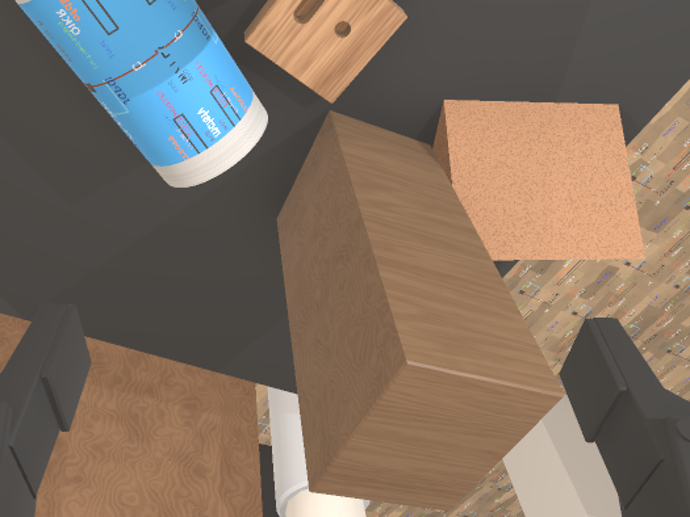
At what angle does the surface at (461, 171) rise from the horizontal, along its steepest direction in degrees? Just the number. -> 51
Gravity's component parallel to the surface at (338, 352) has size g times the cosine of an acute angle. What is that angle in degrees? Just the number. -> 0
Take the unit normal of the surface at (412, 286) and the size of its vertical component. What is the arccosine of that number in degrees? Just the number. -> 90
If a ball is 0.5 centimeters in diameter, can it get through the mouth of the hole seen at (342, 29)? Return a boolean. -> true
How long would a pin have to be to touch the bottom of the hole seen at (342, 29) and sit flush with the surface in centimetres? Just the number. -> 1.0
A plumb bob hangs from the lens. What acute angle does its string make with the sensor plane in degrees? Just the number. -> 49
